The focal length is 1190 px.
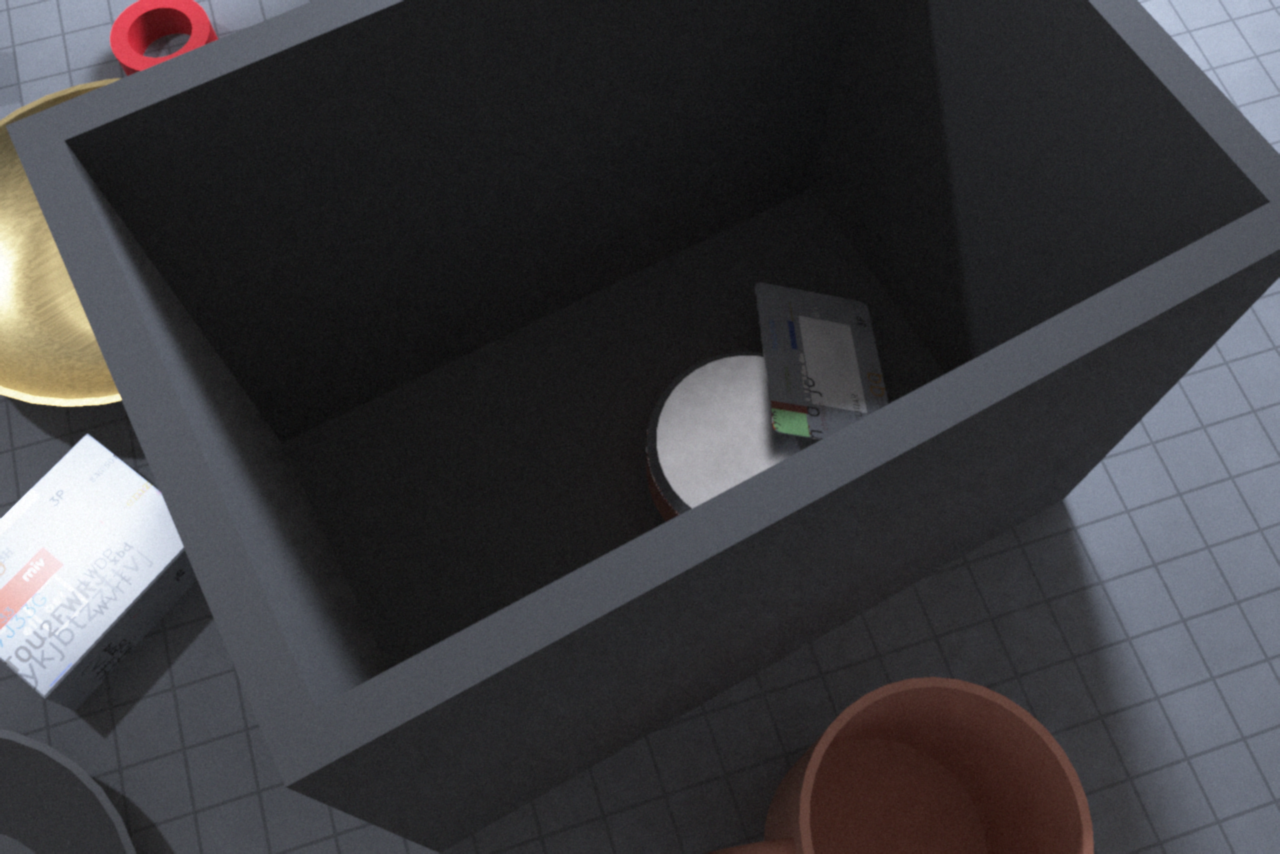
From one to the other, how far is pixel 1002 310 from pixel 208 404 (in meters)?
0.297

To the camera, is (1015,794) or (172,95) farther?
(1015,794)

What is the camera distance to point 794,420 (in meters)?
0.480

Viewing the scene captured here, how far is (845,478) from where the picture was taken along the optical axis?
0.287m

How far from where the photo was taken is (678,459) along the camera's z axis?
485mm

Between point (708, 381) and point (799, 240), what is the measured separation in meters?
0.108

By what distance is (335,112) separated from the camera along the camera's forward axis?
0.369 meters

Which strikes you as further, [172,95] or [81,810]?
[81,810]

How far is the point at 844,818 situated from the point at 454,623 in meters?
0.174

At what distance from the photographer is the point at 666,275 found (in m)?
0.559

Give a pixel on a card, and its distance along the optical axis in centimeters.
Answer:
[818, 361], 50.6 centimeters

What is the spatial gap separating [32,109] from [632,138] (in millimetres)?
296

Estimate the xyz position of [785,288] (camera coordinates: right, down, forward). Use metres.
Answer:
(0.065, -0.062, 0.530)

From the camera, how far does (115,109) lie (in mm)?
330

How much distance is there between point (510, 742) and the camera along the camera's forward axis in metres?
0.346

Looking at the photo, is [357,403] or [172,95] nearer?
[172,95]

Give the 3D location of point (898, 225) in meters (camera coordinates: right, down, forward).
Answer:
(0.111, -0.087, 0.514)

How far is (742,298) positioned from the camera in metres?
0.554
